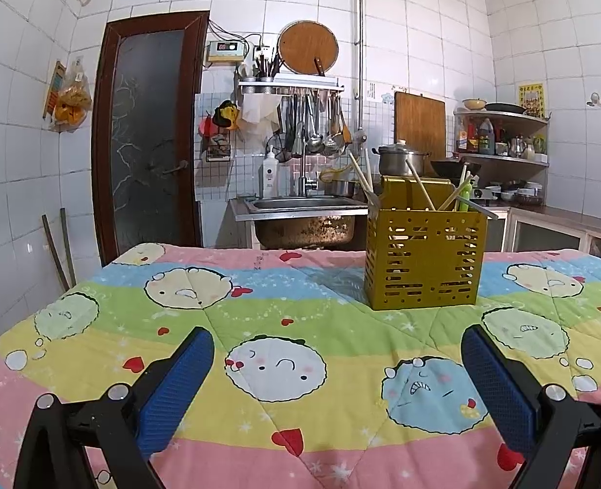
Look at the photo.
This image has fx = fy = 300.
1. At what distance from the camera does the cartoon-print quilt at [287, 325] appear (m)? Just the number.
0.336
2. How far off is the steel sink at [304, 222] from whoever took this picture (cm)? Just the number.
124.1
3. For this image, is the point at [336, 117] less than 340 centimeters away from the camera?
Yes
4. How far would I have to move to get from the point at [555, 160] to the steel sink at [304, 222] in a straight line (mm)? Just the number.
1871
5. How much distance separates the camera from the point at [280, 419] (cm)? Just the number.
19.9
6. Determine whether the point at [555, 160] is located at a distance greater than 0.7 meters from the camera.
Yes
